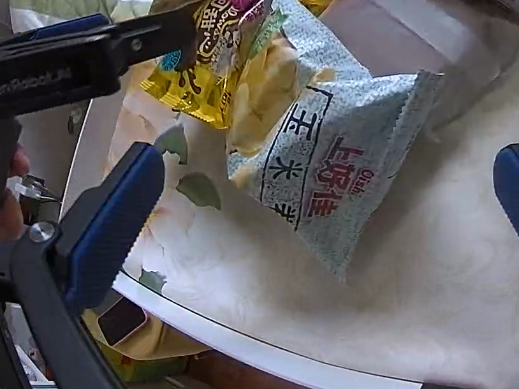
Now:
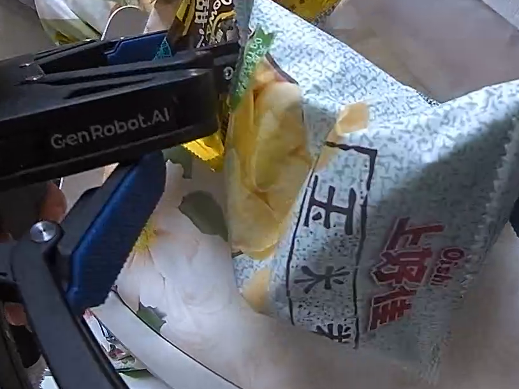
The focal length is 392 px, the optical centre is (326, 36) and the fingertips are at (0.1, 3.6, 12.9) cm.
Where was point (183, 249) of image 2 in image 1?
[180, 223]
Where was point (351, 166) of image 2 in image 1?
[317, 101]
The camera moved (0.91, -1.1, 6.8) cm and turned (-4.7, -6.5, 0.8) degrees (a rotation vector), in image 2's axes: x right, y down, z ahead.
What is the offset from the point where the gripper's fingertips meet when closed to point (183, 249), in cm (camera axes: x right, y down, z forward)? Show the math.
Same point in image 1: (180, 223)
Lens distortion: too large to triangulate
Depth by eye ≈ 18.5 cm
Right of the camera ≈ -8.0 cm
Down from the camera ≈ 12.0 cm
Offset = (right, down, depth) − fingertips = (-8.0, 12.0, 18.5) − (0.1, 3.6, 12.9) = (-8.1, 8.4, 5.6) cm
If I closed now, would that point be between the fingertips? no
